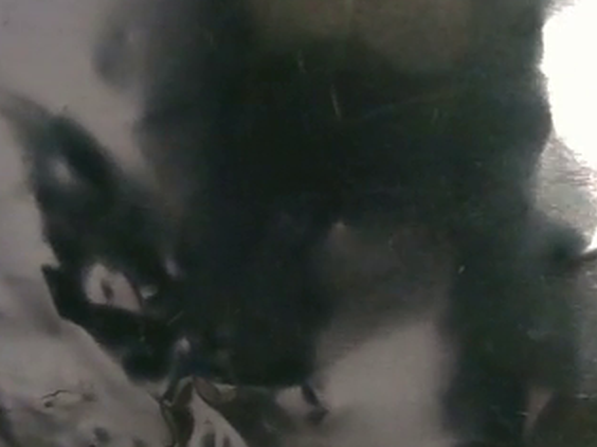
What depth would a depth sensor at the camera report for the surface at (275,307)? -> About 87 millimeters.
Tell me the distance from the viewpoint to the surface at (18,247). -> About 86 millimeters.
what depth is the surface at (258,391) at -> About 90 millimeters.
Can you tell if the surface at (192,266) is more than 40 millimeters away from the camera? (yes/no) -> Yes.
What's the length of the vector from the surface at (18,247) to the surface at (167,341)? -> About 18 millimeters.
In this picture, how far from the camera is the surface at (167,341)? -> About 88 millimeters.
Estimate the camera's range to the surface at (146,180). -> About 83 millimeters.
